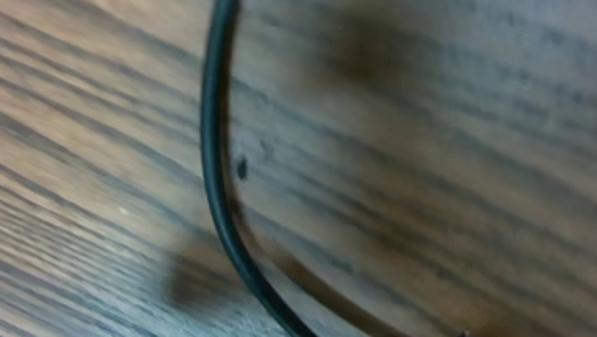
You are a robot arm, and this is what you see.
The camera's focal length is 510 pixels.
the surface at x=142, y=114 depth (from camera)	105mm
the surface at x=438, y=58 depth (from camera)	96mm
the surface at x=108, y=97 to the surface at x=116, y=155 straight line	12mm
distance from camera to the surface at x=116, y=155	108mm
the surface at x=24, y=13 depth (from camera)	105mm
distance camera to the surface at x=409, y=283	104mm
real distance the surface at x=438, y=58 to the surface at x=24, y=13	84mm
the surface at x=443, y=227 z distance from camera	101mm
